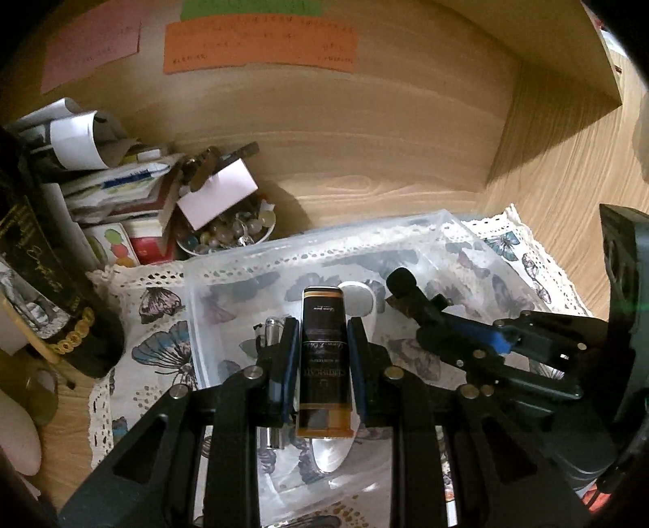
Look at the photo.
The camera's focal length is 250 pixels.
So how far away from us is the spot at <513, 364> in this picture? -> roughly 18.9 centimetres
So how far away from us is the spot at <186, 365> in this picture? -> roughly 16.1 centimetres
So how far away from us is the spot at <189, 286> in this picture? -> roughly 13.8 centimetres
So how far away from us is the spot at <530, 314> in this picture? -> roughly 12.5 centimetres
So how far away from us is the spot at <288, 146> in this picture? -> roughly 26.7 centimetres
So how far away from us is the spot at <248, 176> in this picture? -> roughly 20.7 centimetres
